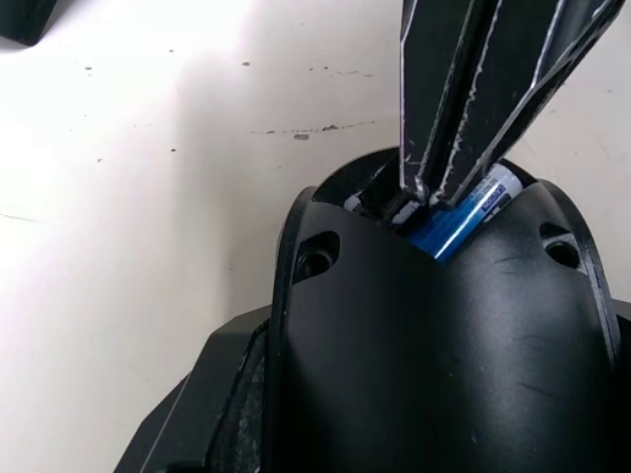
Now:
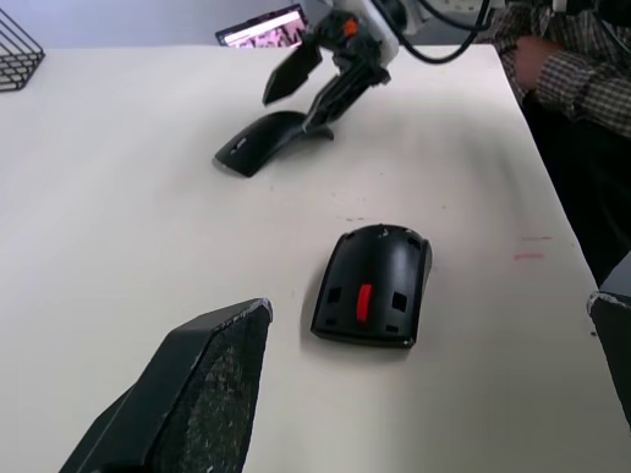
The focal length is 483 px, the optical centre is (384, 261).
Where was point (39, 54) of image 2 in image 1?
out of view
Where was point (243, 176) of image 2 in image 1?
[18, 33]
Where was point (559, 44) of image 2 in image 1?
out of view
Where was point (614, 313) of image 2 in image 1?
on the gripper
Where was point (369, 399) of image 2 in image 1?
out of view
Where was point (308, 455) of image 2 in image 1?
out of view
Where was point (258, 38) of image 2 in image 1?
out of view
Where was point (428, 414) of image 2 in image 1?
out of view
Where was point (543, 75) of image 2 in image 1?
out of view
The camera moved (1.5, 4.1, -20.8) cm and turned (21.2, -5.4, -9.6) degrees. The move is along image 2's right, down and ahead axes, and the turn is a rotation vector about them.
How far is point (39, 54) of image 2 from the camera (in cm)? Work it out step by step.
In image 1: out of view, so can't triangulate
Depth: about 70.2 cm
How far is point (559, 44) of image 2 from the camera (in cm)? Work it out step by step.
In image 1: out of view, so can't triangulate
Depth: about 78.4 cm
